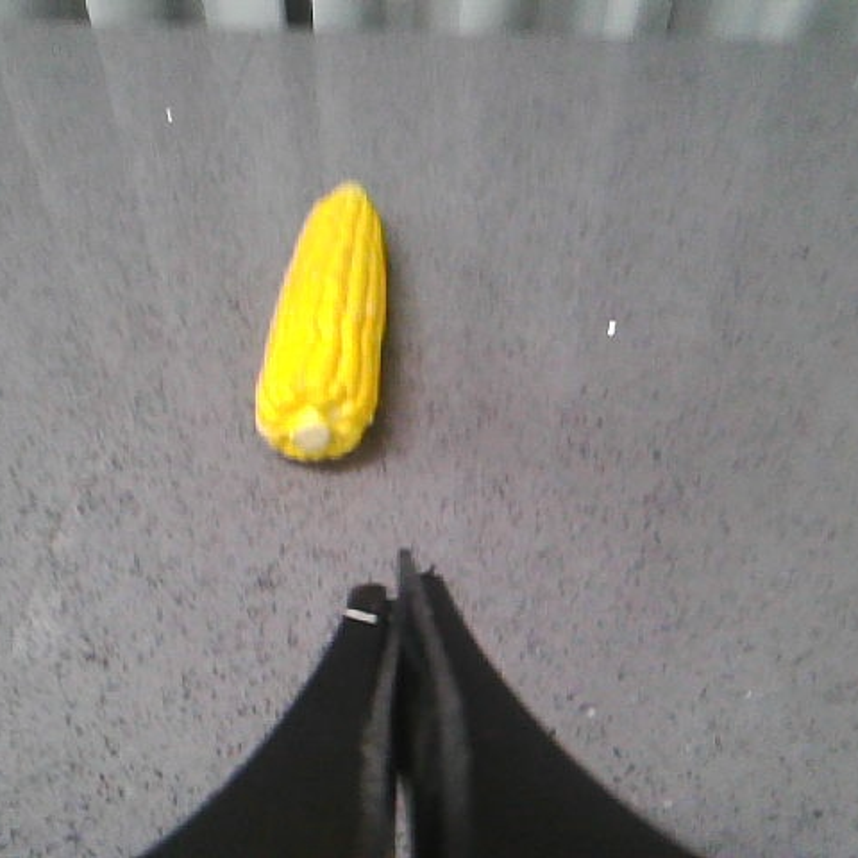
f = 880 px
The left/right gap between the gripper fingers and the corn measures 0.031 metres left.
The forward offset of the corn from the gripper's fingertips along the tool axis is 0.215 metres.
